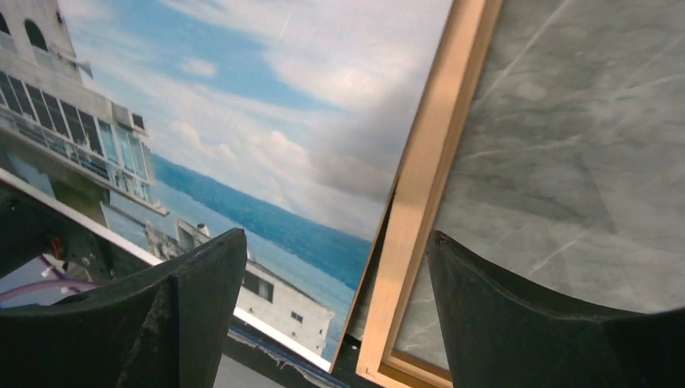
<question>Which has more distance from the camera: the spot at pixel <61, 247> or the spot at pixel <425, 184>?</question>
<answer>the spot at pixel <61, 247></answer>
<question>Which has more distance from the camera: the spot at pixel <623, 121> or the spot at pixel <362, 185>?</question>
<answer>the spot at pixel <362, 185></answer>
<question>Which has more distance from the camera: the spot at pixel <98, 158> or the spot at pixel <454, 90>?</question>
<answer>the spot at pixel <98, 158></answer>
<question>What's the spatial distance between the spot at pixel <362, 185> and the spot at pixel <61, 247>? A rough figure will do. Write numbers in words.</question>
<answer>thirty-eight centimetres</answer>
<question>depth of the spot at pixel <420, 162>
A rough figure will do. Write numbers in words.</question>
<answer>sixteen centimetres</answer>
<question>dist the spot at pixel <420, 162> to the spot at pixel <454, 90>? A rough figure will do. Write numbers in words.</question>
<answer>four centimetres</answer>
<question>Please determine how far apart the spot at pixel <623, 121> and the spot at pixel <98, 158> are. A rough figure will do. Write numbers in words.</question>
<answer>thirty-three centimetres</answer>
